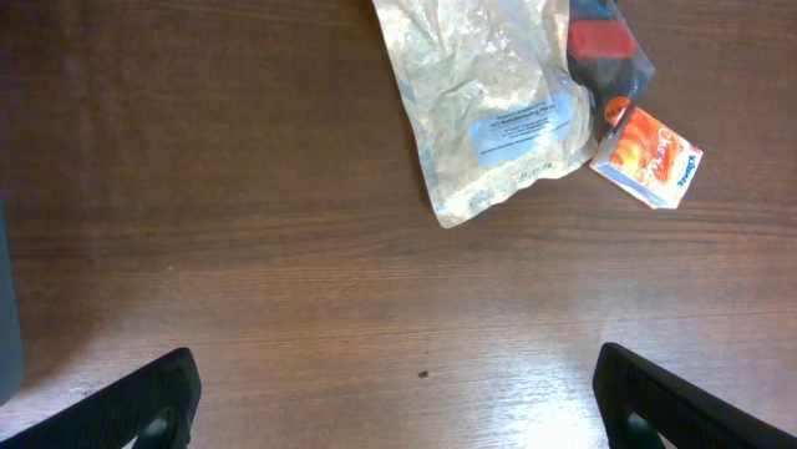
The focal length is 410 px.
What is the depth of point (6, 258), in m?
0.26
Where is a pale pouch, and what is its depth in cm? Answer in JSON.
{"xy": [496, 105], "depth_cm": 28.5}
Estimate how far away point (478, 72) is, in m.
0.29
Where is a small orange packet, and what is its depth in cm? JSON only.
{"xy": [645, 157], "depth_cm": 30.9}
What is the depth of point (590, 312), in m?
0.34
